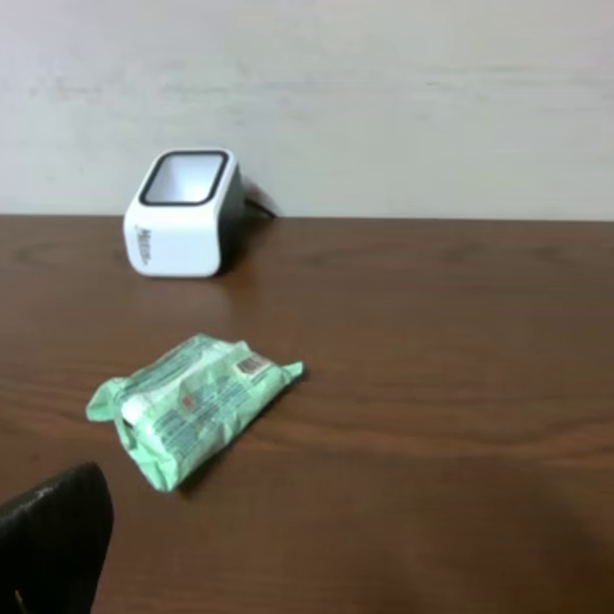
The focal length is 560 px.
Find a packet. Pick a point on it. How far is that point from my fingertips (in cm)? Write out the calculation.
Where the fingertips would meet: pixel (377, 507), depth ≈ 9.5 cm
Packet: pixel (181, 408), depth ≈ 30.5 cm
Ahead = object depth - fingertip depth = 30.5 - 9.5 = 21.0 cm
Right of the fingertips ≈ -10.9 cm
Down from the fingertips ≈ 2.3 cm
Total distance = √(ahead² + right² + down²) = √(21.0² + (-10.9)² + 2.3²) = 23.8 cm
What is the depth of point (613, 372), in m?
0.374
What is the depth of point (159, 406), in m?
0.297
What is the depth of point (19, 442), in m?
0.335
